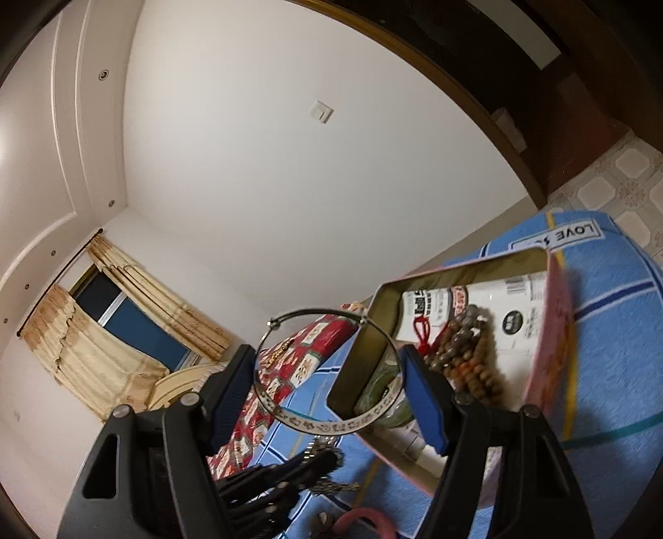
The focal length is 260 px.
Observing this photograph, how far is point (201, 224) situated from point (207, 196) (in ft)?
1.12

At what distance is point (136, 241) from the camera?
2099 mm

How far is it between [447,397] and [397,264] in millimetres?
1440

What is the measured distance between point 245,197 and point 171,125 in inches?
31.63

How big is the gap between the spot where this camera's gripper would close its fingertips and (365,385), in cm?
15.8

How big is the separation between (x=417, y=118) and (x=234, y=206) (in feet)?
4.14

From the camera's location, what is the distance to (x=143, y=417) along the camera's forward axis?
6.3cm

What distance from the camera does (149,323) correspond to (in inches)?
78.06

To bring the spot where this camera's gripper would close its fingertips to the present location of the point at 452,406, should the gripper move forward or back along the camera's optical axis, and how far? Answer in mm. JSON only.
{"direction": "back", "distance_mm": 59}

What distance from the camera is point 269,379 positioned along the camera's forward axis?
630 mm

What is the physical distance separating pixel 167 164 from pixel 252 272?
3.781 ft

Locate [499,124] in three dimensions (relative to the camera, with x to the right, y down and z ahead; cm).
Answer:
(110.2, -100.1, 107.7)

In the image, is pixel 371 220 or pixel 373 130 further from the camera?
pixel 371 220

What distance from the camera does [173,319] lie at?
201.0 cm

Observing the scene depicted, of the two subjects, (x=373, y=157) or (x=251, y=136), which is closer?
(x=373, y=157)

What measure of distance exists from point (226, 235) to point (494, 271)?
6.383 ft

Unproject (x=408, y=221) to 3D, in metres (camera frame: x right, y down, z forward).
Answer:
(0.432, -0.316, 1.224)

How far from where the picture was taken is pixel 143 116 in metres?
1.26

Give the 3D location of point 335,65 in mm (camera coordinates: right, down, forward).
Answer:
(46, -920, 783)

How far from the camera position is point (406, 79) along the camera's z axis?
0.73m

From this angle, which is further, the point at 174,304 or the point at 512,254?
the point at 174,304

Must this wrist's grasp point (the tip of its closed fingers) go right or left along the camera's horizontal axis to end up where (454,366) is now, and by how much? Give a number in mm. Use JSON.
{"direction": "right", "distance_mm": 90}

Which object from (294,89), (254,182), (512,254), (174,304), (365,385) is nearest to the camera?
(512,254)

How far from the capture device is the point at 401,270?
1.48 m

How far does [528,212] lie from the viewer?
892 mm

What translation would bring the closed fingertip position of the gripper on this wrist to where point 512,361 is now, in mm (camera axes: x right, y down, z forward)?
(125, 16, 0)

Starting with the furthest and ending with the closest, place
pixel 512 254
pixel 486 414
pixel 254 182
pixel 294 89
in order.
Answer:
pixel 254 182 → pixel 294 89 → pixel 512 254 → pixel 486 414
